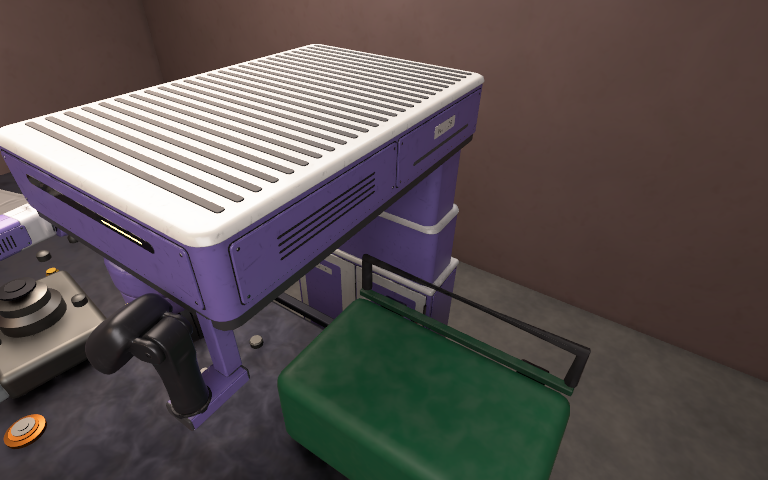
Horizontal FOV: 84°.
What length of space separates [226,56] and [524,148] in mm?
2177

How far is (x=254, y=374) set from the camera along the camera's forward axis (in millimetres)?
1093

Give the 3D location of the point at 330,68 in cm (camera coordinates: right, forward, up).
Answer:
(-11.8, 94.9, 37.8)

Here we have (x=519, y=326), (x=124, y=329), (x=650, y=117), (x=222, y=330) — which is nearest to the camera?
(x=124, y=329)

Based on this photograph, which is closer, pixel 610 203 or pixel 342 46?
pixel 610 203

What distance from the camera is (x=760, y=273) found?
186.6 centimetres

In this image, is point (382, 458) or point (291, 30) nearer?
point (382, 458)

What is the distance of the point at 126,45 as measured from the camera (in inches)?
128.46

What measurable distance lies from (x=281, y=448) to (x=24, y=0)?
10.827ft

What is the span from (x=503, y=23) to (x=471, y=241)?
3.968 ft

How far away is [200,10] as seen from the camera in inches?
116.32

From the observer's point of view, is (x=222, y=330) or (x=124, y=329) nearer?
(x=124, y=329)

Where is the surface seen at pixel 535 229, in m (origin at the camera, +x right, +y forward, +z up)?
(0.830, 2.362, 0.058)

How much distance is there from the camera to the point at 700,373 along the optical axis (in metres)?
2.109

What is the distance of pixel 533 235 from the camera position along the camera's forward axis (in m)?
2.387

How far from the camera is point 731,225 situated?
1.837m

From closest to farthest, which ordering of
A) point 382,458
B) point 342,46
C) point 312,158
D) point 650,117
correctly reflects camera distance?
point 312,158 → point 382,458 → point 650,117 → point 342,46

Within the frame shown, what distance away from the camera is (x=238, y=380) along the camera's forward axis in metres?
0.595

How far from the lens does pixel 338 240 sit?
0.660 metres

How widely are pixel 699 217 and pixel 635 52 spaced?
771 millimetres

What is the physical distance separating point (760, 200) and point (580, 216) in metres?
0.689

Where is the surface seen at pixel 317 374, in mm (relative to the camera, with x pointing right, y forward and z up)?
(-131, 849, -265)

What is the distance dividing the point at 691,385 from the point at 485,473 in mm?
1898
